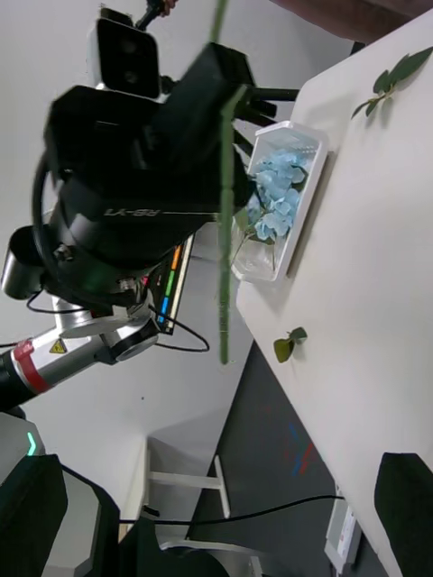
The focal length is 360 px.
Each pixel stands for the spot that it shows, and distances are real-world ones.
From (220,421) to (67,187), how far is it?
3.331 meters

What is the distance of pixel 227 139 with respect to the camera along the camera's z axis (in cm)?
16.8

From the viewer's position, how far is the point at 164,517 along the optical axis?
3532 mm

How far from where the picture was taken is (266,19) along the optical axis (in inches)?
87.27

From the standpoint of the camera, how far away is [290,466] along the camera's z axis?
2.065m

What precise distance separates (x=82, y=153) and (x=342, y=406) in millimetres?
548

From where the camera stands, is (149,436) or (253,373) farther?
(149,436)

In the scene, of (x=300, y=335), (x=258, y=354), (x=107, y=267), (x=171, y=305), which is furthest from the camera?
(x=258, y=354)

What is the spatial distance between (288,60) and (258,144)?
5.914ft

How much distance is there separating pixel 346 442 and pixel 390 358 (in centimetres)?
15.4

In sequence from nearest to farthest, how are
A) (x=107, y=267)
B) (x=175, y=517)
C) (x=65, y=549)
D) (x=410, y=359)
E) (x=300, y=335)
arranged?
(x=107, y=267) < (x=65, y=549) < (x=410, y=359) < (x=300, y=335) < (x=175, y=517)

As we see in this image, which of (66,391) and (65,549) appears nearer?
(65,549)

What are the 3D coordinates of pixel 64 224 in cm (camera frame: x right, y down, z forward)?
(-9.0, -4.0, 21.6)

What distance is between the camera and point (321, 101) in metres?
0.895

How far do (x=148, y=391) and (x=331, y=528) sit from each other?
5.919ft

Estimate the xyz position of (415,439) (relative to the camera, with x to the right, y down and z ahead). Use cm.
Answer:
(24.5, 18.1, 42.3)

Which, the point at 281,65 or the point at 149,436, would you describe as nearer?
the point at 281,65

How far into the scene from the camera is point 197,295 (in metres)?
2.719

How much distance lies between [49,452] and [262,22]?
361.9 cm

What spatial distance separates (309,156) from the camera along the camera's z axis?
2.839 feet

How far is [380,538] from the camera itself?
442 mm

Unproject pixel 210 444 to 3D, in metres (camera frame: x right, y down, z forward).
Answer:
(-0.014, 1.462, 3.327)

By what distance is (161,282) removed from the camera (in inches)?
88.88
